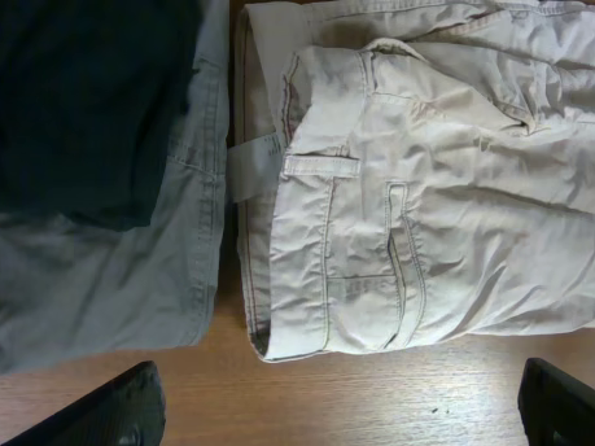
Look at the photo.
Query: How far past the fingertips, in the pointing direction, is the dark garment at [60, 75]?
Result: Roughly 5.0 inches
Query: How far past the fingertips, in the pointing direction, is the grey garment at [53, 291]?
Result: Roughly 4.4 inches
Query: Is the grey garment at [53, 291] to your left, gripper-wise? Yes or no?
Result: Yes
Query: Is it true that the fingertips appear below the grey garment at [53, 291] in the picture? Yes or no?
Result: Yes
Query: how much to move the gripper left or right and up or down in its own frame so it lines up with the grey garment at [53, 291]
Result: Left 6.0 inches; down 2.0 inches
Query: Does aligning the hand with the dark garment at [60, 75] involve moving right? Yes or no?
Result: No
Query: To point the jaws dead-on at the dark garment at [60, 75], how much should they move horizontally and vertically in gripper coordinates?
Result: Left 5.0 inches; up 2.1 inches
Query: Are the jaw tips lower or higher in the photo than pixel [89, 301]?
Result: Lower
